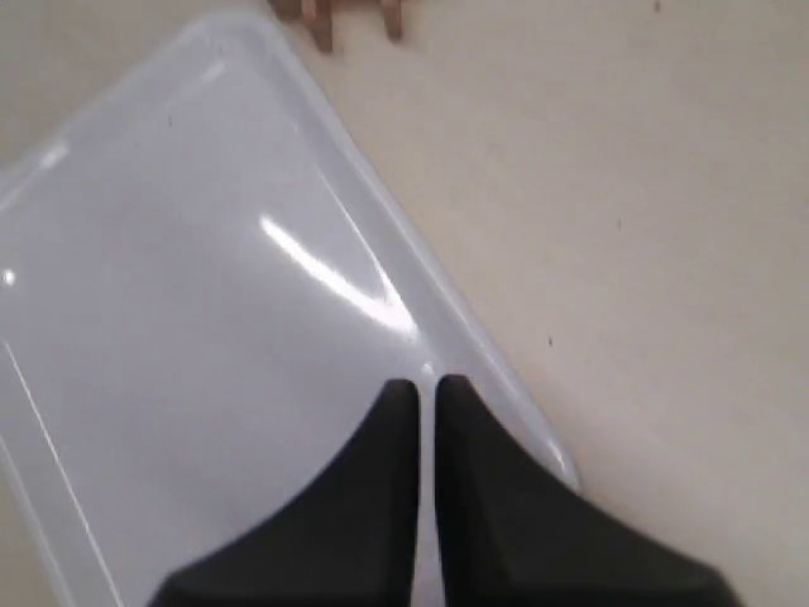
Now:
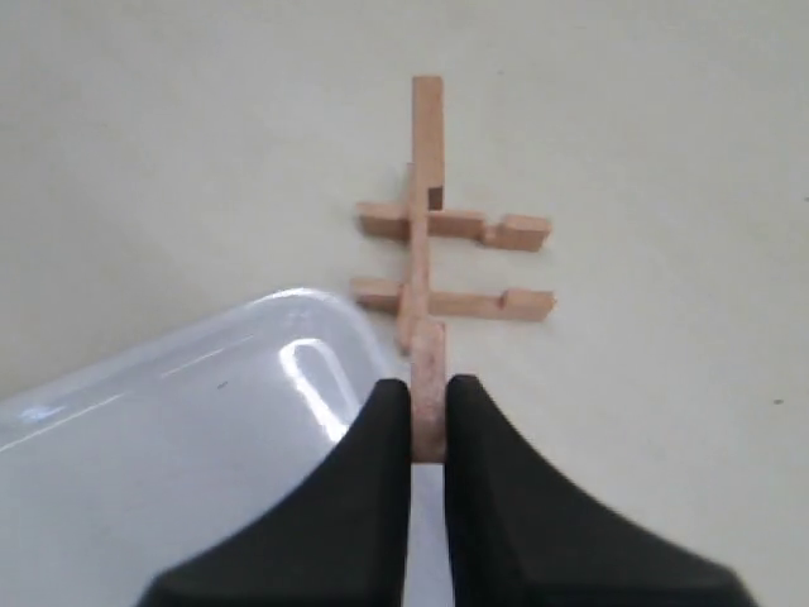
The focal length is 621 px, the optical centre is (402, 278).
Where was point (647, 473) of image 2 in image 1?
[543, 112]
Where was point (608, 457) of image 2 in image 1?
[507, 107]
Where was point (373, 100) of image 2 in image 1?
out of view
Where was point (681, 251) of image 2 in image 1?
out of view
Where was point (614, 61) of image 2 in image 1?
out of view
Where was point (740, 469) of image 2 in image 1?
[629, 90]
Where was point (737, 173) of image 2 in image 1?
out of view
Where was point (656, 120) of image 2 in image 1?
out of view
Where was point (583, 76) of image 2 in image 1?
out of view
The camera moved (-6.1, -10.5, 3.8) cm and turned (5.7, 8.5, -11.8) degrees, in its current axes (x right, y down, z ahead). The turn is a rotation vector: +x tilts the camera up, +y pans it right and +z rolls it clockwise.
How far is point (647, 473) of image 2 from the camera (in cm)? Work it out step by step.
In image 1: (543, 112)
Lens distortion: small
Without the rotation = (543, 112) rotated by (-5.7, -8.5, 11.8) degrees = (471, 201)
Shift in y = 201 - 473 = -272 px
Pixels from centre = 201 - 278 = -77 px
Depth = (focal length * move down - pixels from centre * move ahead) / shift = (621 * (-10.5) - (-77) * 3.8) / (-272) = (-6520.5 - (-292.6)) / (-272) = -6227.9 / (-272) = 22.9 cm
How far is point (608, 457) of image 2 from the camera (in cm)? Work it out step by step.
In image 1: (507, 107)
Lens distortion: small
Without the rotation = (507, 107) rotated by (-5.7, -8.5, 11.8) degrees = (438, 189)
Shift in y = 189 - 457 = -268 px
Pixels from centre = 189 - 278 = -89 px
Depth = (focal length * move down - pixels from centre * move ahead) / shift = (621 * (-10.5) - (-89) * 3.8) / (-268) = (-6520.5 - (-338.2)) / (-268) = -6182.3 / (-268) = 23.1 cm
